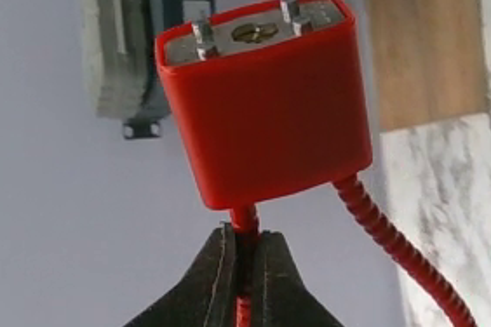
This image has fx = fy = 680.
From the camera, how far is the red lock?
approx. 11.2 centimetres
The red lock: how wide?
approx. 3.2 centimetres
